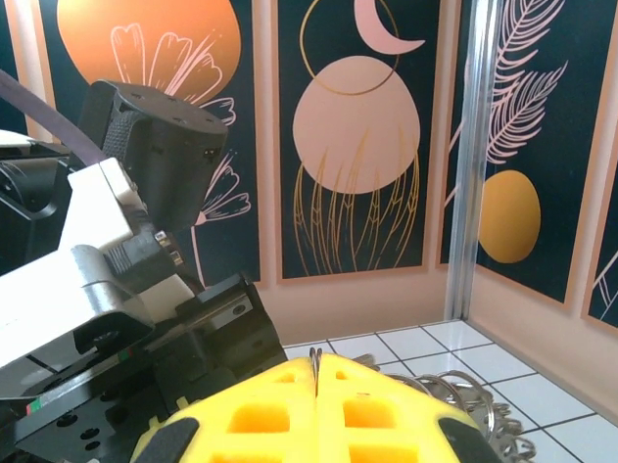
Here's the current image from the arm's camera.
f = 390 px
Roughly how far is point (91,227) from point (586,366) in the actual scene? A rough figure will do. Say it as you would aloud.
Seventy-three centimetres
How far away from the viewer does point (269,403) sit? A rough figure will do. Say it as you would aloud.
Seven centimetres
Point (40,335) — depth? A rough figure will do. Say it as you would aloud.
Ten centimetres
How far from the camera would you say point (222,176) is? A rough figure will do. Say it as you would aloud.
Sixty-eight centimetres
